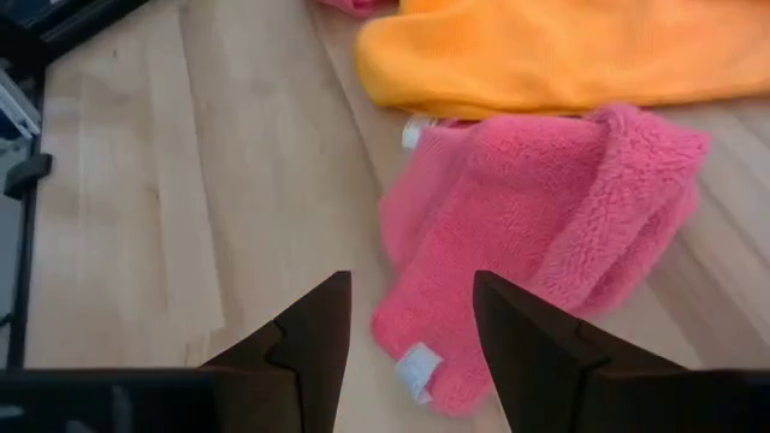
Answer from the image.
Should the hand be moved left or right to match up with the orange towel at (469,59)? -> Right
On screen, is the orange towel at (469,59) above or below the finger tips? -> Above
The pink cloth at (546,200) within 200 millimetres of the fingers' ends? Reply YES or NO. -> YES
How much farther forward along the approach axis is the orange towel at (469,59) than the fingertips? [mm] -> 195 millimetres
